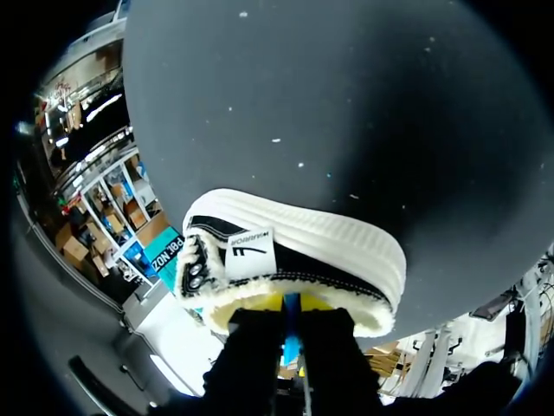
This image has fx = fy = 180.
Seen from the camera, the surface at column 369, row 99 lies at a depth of 2.5 inches.
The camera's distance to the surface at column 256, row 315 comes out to 2.8 inches.
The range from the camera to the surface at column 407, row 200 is 3.3 inches.
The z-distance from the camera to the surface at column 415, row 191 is 3.1 inches.
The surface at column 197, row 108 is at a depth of 5.0 inches.
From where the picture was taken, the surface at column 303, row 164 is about 4.3 inches away.
